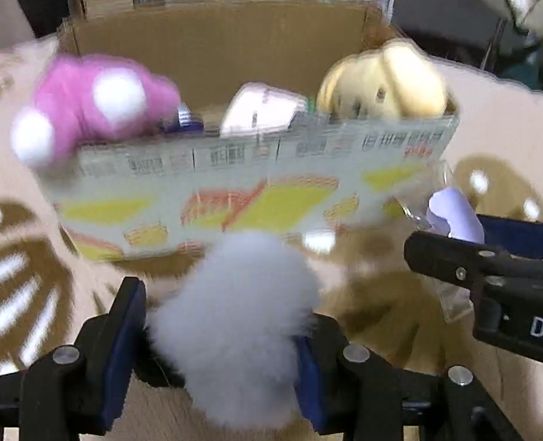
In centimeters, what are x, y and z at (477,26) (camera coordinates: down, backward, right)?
(-79.7, -121.2, 94.5)

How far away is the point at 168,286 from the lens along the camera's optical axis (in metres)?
0.25

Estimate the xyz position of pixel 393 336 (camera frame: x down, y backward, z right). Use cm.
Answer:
(8.5, -24.7, 9.2)

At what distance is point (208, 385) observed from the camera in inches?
3.60

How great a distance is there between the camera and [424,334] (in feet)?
0.82

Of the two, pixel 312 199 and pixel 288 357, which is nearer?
pixel 288 357

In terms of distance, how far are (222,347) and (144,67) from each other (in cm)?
26.7

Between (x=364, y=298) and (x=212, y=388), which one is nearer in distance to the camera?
(x=212, y=388)

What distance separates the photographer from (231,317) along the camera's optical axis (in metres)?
0.10

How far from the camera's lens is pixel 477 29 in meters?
1.23

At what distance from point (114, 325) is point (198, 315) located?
24 mm

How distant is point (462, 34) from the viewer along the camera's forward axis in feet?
4.12

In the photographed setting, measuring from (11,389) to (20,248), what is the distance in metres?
0.24

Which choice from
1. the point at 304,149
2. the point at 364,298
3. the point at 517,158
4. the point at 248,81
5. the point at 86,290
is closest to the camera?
the point at 304,149

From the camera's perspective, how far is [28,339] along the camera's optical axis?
208 millimetres

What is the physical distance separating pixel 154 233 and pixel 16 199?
151 millimetres

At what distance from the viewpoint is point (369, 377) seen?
2.86 inches

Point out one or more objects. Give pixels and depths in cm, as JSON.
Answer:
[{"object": "white fluffy toy", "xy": [238, 326], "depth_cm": 9.4}, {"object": "box", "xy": [256, 197], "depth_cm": 23.7}]
